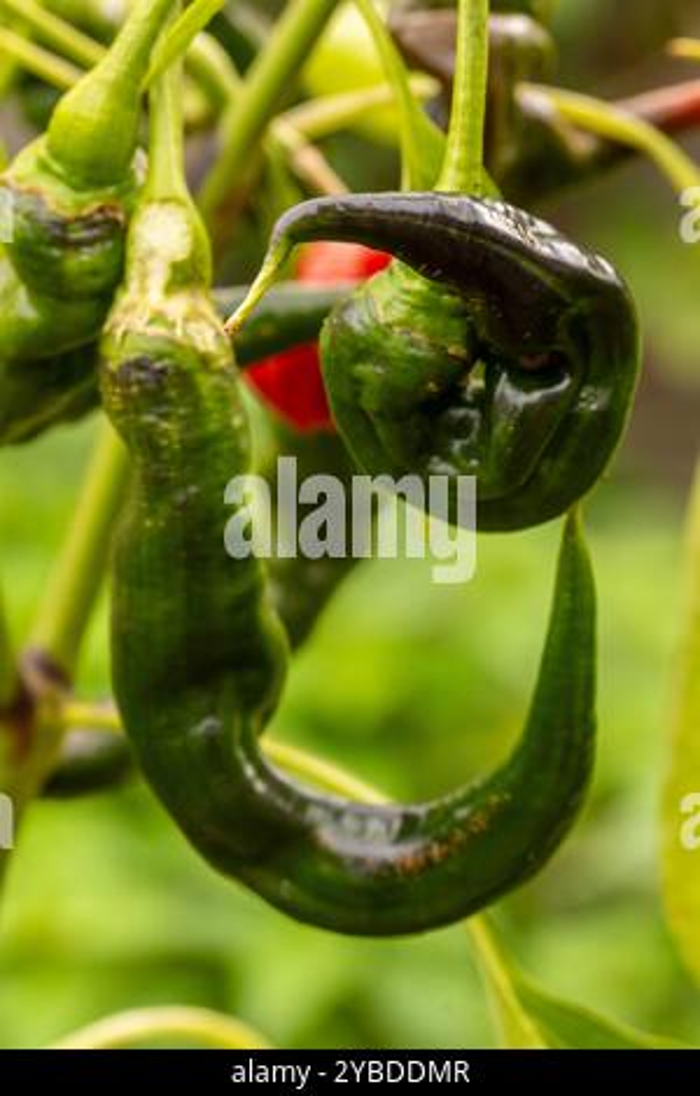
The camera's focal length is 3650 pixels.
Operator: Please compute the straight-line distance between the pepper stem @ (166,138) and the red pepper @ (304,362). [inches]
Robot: approx 2.9 in
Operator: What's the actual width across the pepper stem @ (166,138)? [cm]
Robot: That'd be about 0.4 cm.
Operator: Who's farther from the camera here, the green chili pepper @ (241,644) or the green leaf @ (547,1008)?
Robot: The green leaf, it's more distant.
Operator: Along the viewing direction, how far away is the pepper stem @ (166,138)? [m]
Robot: Roughly 0.461 m from the viewpoint.
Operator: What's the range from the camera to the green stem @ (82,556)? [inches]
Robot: Somewhere near 21.5 in.
